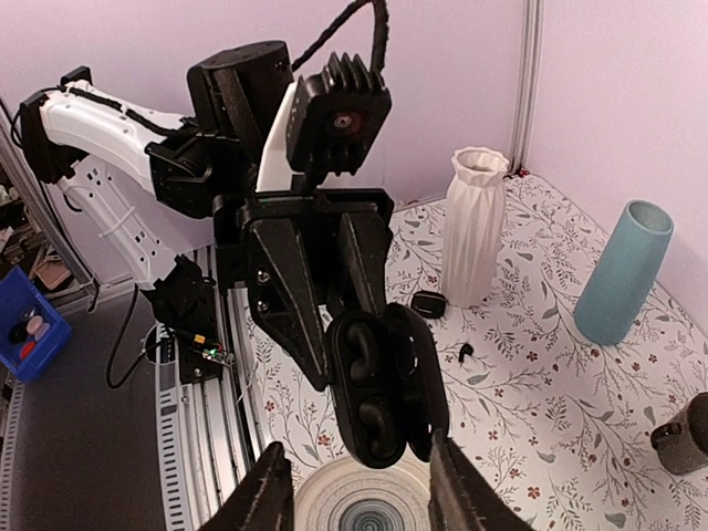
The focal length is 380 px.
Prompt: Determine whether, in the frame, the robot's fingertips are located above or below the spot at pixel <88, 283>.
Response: Below

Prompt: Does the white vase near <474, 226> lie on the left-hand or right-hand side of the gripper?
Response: Right

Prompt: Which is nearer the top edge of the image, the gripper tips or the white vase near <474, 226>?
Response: The white vase near <474, 226>

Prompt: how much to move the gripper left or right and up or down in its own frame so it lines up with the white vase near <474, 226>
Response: Right 0.149 m, down 0.065 m

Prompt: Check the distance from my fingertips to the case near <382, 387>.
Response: 0.049 m

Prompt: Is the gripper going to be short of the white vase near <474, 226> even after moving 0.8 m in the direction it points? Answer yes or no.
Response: No

